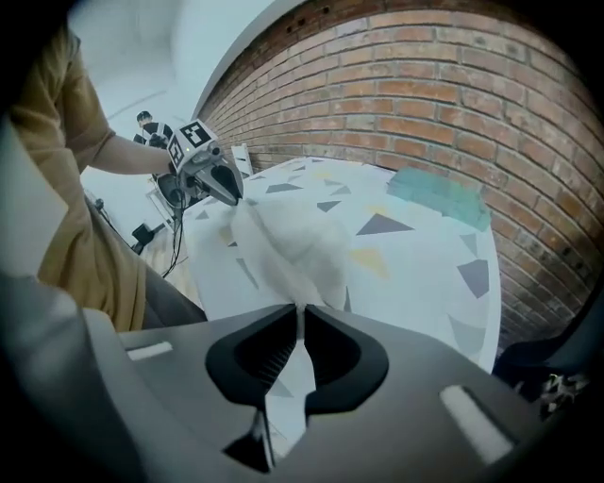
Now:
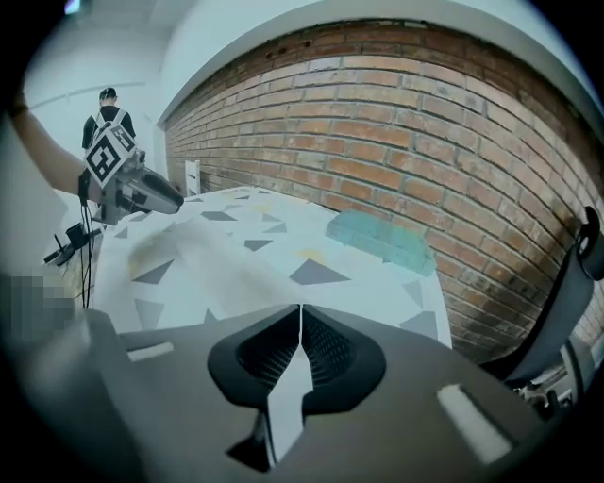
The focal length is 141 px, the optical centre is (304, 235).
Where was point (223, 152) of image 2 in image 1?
[267, 130]
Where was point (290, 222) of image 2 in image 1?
[351, 184]
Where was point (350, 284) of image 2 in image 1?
[414, 233]
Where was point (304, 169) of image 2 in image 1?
[355, 132]
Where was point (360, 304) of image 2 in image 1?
[424, 248]
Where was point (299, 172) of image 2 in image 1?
[350, 135]
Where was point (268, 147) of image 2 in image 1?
[314, 117]
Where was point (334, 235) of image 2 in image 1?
[395, 192]
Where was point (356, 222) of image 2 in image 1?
[414, 179]
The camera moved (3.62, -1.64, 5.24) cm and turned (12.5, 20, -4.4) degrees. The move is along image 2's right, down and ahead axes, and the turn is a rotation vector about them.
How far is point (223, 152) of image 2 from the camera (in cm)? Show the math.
Match in image 1: (267, 130)
Lens distortion: too large to triangulate
Depth ≈ 69.0 cm
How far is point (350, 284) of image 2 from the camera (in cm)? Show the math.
Match in image 1: (414, 233)
Lens distortion: too large to triangulate
Depth ≈ 20.9 cm
